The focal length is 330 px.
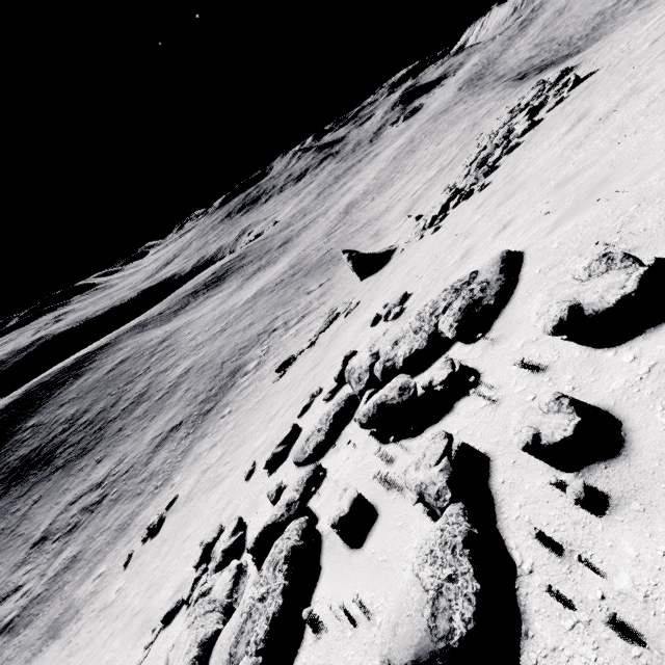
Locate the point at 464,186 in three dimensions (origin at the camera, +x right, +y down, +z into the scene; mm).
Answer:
(6263, -6902, 15719)

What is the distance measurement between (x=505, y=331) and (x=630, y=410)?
2.06 meters

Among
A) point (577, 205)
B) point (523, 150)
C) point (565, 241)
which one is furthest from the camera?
point (523, 150)

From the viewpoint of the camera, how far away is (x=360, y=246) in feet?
98.2

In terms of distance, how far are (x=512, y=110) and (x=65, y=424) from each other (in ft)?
164

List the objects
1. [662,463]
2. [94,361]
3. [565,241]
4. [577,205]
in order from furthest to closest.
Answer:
[94,361]
[577,205]
[565,241]
[662,463]

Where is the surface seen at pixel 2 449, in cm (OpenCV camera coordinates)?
(-3916, 1388, 3947)

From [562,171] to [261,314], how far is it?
25653 millimetres

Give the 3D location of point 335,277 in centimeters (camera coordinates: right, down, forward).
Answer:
(21, -443, 2698)

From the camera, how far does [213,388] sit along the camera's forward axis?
78.1ft

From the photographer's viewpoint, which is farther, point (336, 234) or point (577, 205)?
point (336, 234)

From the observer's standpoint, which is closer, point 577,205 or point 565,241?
point 565,241

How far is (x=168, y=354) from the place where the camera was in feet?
121

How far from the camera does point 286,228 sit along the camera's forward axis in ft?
261

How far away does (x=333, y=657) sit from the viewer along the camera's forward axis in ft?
9.14

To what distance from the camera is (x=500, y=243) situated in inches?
265

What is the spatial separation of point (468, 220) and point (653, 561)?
1068cm

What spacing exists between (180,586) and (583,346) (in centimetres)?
977

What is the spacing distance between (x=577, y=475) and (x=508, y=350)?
6.09 ft

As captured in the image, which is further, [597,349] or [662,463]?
[597,349]

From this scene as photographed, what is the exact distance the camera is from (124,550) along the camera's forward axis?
1462 cm

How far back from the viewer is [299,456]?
6.87 m

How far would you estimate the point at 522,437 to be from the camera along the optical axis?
2.49 meters
